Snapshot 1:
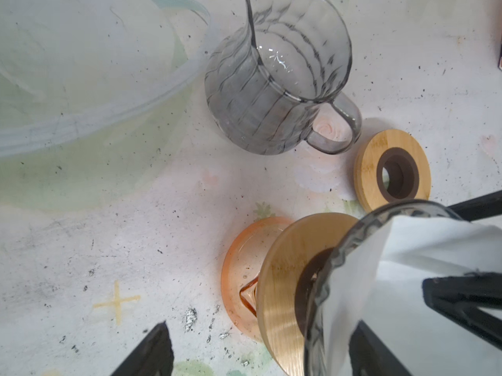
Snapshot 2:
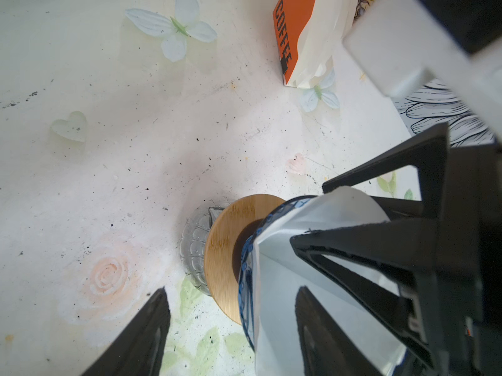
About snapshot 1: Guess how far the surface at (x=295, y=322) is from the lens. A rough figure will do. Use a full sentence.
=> Looking through the camera, the surface at (x=295, y=322) is about 15 centimeters away.
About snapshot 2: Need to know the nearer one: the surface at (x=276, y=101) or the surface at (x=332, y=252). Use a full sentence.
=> From the camera's viewpoint, the closer of the surface at (x=276, y=101) and the surface at (x=332, y=252) is the surface at (x=332, y=252).
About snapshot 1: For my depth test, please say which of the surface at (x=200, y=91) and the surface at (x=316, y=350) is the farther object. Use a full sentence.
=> Of the surface at (x=200, y=91) and the surface at (x=316, y=350), the one farther from the camera is the surface at (x=200, y=91).
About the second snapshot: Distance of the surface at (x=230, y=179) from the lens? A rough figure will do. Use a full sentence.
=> The surface at (x=230, y=179) appears at a camera distance of 29 centimeters.
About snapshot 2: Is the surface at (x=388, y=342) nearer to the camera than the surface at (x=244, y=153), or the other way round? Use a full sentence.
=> Between the surface at (x=244, y=153) and the surface at (x=388, y=342), the lens is nearest to the surface at (x=388, y=342).
